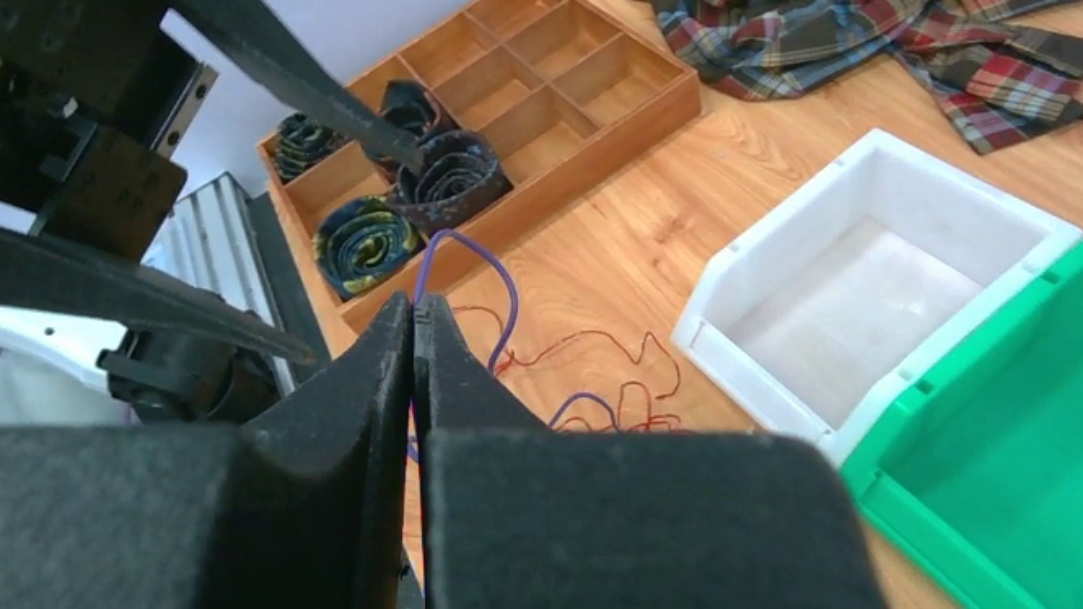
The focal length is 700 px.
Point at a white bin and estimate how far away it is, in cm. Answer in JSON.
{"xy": [893, 253], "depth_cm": 46.5}
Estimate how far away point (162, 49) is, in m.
0.234
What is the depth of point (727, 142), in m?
0.570
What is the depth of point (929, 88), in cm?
52.8
